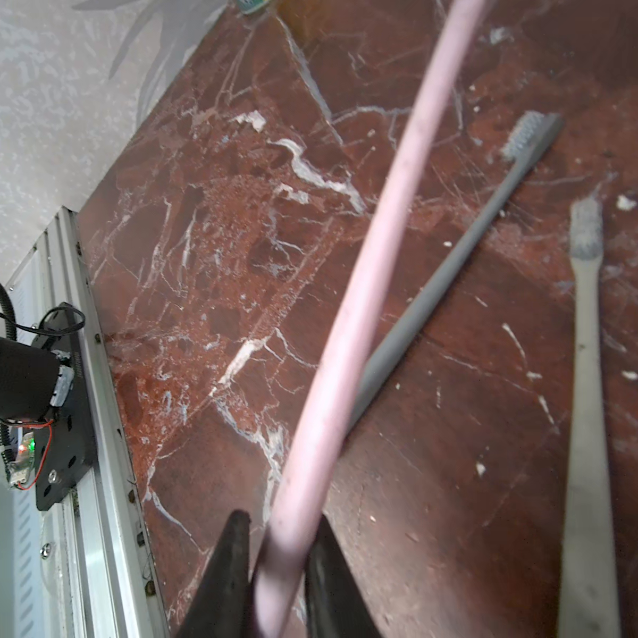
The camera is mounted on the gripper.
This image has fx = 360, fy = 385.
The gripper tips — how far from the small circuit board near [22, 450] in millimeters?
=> 344 millimetres
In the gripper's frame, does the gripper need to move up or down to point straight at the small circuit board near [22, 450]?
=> down
